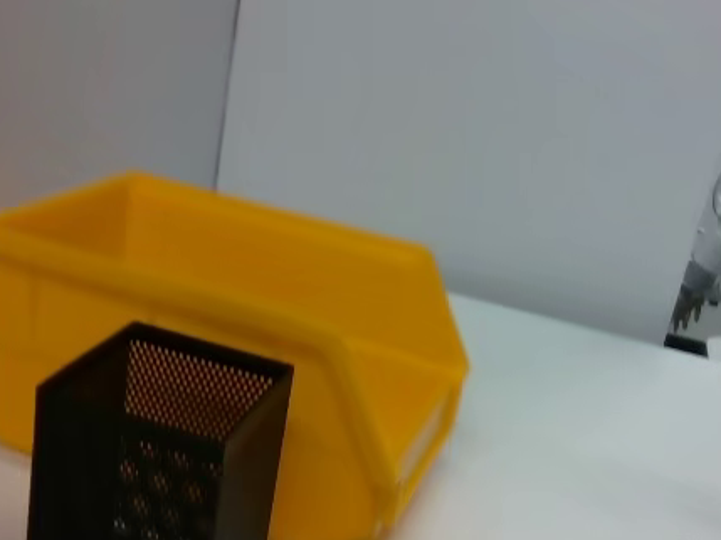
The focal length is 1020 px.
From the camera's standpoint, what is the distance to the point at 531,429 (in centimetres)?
62.1

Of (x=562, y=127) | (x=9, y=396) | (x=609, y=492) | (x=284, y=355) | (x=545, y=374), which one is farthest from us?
(x=562, y=127)

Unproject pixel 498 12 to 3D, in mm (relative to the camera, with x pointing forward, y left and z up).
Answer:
(803, -106, 199)

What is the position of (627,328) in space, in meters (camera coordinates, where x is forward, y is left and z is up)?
(0.850, -0.219, -0.049)

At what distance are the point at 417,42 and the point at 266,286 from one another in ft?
1.119

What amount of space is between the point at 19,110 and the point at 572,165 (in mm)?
436

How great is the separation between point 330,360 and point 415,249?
0.133m

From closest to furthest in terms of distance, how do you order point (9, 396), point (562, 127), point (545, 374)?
point (9, 396) → point (545, 374) → point (562, 127)

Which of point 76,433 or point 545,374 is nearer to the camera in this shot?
point 76,433

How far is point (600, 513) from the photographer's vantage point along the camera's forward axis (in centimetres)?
54.1

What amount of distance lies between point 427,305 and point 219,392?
161 mm

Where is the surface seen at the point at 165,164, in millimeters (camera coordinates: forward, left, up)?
(788, 150, 82)

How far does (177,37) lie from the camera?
756mm

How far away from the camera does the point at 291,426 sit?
0.436 metres

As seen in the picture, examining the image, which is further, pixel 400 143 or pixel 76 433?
pixel 400 143

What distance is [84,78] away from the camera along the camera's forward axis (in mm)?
639

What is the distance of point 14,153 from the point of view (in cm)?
58.4

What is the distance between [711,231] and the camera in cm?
194.7

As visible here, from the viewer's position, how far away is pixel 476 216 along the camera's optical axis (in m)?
0.854

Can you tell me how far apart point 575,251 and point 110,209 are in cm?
42.6

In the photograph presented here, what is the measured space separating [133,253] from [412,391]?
0.178 metres

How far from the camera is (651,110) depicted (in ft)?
2.620

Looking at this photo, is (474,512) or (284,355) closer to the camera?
(284,355)
